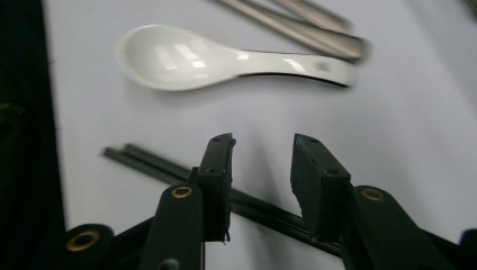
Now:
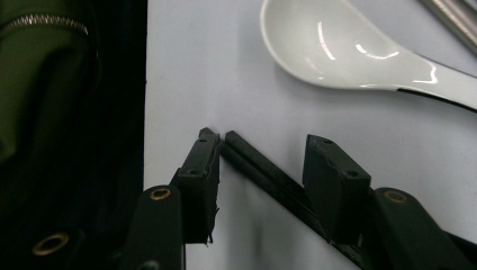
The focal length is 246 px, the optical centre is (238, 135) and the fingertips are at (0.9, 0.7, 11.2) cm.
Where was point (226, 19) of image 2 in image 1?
[111, 67]
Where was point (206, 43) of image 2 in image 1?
[100, 87]
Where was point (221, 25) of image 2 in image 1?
[108, 72]
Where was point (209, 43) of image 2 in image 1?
[102, 86]
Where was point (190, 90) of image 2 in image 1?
[95, 123]
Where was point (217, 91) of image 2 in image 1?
[115, 118]
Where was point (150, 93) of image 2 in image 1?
[65, 135]
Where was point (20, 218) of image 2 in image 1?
out of view
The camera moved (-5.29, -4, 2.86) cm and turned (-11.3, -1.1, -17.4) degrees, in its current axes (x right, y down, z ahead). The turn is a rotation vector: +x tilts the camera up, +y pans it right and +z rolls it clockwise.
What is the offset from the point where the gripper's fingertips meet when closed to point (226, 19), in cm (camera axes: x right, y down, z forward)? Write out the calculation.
Same point in image 1: (111, 67)
Lens distortion: small
Corrected for the turn = (111, 67) rotated by (11.3, 1.1, 17.4) degrees = (141, -26)
Disparity in x = 141 - 226 = -85 px
Pixels from centre = 141 - 238 = -97 px
Depth = (focal length * move right - pixels from centre * move ahead) / disparity = (246 * (-5.29) - (-97) * 2.86) / (-85) = (-1301.34 - (-277.42)) / (-85) = -1023.92 / (-85) = 12.0 cm
Right of the camera = (x - centre x) * depth / focal length = (226 - 238) * 12.0 / 246 = -0.6 cm
Down from the camera = (y - centre y) * depth / focal length = (19 - 135) * 12.0 / 246 = -5.7 cm
Offset = (right, down, depth) - fingertips = (-0.6, -5.7, 12.0) - (0.9, 0.7, 11.2) = (-1.5, -6.4, 0.8) cm
Would closing now pinch that exact spot? no
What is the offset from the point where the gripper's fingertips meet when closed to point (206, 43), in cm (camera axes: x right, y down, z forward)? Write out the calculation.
Same point in image 1: (100, 87)
Lens distortion: small
Corrected for the turn = (100, 87) rotated by (11.3, 1.1, 17.4) degrees = (125, -7)
Disparity in x = 125 - 206 = -81 px
Pixels from centre = 125 - 238 = -113 px
Depth = (focal length * move right - pixels from centre * move ahead) / disparity = (246 * (-5.29) - (-113) * 2.86) / (-81) = (-1301.34 - (-323.18)) / (-81) = -978.16 / (-81) = 12.1 cm
Right of the camera = (x - centre x) * depth / focal length = (206 - 238) * 12.1 / 246 = -1.6 cm
Down from the camera = (y - centre y) * depth / focal length = (43 - 135) * 12.1 / 246 = -4.5 cm
Offset = (right, down, depth) - fingertips = (-1.6, -4.5, 12.1) - (0.9, 0.7, 11.2) = (-2.5, -5.2, 0.9) cm
Would closing now pinch that exact spot? no
